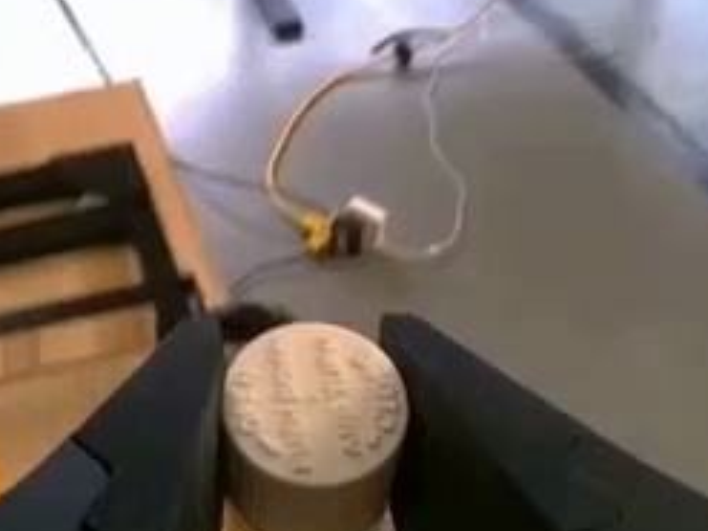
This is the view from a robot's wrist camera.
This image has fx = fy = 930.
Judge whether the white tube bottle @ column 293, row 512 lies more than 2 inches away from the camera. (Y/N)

Y

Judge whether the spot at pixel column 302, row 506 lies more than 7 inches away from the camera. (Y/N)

N

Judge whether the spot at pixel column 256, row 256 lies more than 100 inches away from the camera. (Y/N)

N

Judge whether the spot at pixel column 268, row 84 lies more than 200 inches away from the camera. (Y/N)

N

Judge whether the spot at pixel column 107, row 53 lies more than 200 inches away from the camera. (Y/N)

N

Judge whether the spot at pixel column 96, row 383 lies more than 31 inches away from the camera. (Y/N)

N

